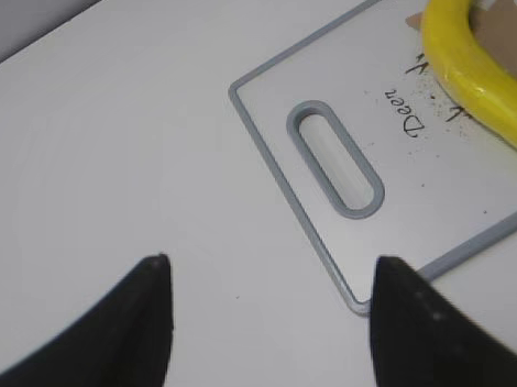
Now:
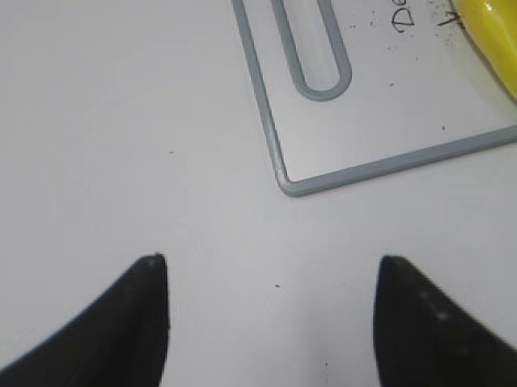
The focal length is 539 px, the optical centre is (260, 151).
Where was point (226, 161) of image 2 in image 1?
[293, 296]
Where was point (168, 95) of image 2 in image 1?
[226, 248]
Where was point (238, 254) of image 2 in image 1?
[329, 386]
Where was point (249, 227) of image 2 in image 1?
[332, 355]
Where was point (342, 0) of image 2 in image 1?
[355, 124]
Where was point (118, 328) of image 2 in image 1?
on the gripper
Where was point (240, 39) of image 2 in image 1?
[276, 181]
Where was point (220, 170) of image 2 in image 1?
[290, 307]
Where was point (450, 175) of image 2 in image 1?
[507, 254]
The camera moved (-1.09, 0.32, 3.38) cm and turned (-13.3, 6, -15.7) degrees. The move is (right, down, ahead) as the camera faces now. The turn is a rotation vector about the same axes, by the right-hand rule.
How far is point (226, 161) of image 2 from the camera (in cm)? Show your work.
In image 1: (293, 296)
Lens distortion: small
Corrected for the turn = (293, 296) rotated by (13.3, -6, 15.7) degrees = (214, 165)
Disparity in x = 214 - 226 = -12 px
Pixels from centre = 214 - 260 = -46 px
Depth = (focal length · move right - pixels from centre · move ahead) / disparity = (539 · (-1.09) - (-46) · 3.38) / (-12) = (-587.51 - (-155.48)) / (-12) = -432.03 / (-12) = 36.0 cm
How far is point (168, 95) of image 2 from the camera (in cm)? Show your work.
In image 1: (226, 248)
Lens distortion: small
Corrected for the turn = (226, 248) rotated by (13.3, -6, 15.7) degrees = (162, 103)
Disparity in y = 103 - 95 = 8 px, too small to triangulate
Estimated depth ≈ 38.3 cm
